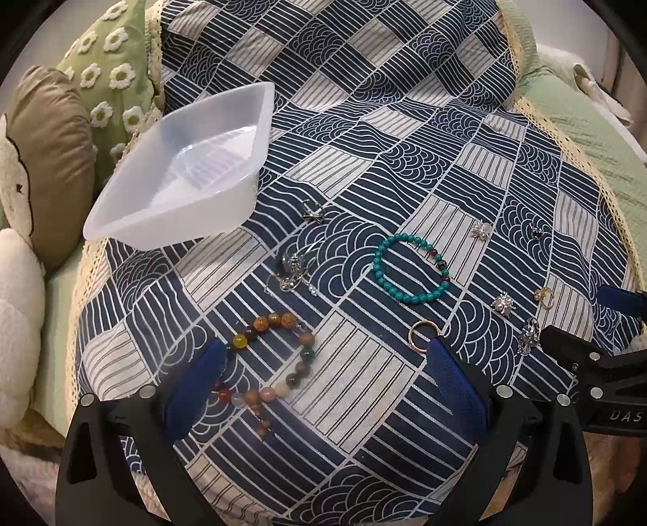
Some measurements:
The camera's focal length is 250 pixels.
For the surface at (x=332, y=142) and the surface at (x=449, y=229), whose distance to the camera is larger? That's the surface at (x=332, y=142).
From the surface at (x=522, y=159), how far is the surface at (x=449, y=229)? ~8 inches
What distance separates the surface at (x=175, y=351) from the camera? Maybe 7 inches.
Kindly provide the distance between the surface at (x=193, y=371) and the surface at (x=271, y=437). About 4 inches apart.
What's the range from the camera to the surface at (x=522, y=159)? Estimated at 10 inches.
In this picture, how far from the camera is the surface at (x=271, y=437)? Maybe 5 inches.
